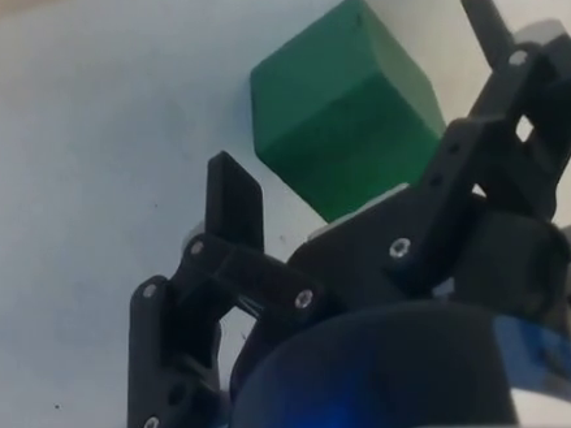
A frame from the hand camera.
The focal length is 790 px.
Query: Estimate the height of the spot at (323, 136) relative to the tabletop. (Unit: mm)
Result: 53 mm
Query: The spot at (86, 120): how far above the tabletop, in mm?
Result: 0 mm
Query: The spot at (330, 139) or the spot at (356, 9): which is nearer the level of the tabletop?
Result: the spot at (356, 9)
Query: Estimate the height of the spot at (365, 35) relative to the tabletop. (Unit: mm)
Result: 34 mm
